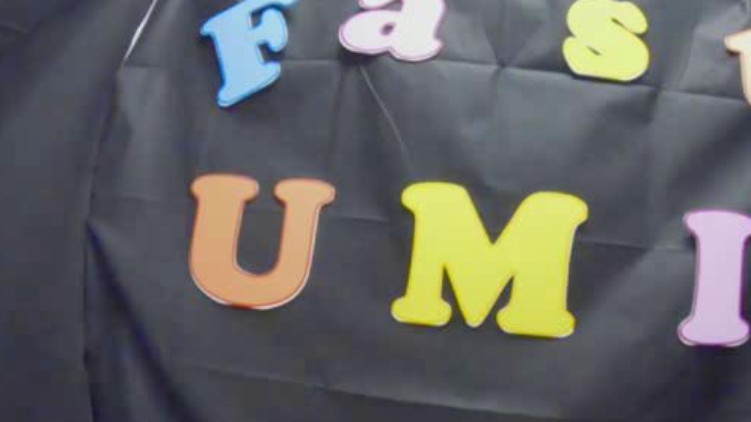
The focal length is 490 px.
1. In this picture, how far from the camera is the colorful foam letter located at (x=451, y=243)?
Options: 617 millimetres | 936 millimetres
936 millimetres
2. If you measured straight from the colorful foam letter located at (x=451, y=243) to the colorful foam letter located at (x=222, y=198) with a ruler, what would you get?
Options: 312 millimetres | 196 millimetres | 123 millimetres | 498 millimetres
498 millimetres
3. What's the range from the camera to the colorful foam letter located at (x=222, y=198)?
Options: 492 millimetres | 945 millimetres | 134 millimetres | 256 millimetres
945 millimetres
